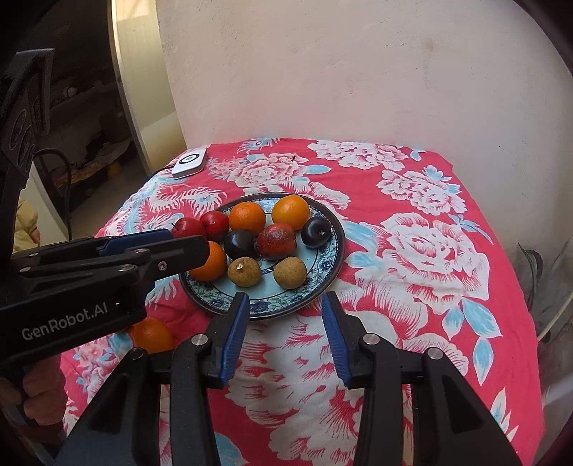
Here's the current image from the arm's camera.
breadth of the small brown fruit at column 243, row 271 ... 2.4 cm
required jaw opening for the dark plum at column 317, row 230 ... 2.8 cm
the dark plum at column 317, row 230 camera range ... 17.9 cm
the small brown fruit at column 243, row 271 ↔ the reddish fruit at column 277, row 240 distance ... 3.5 cm
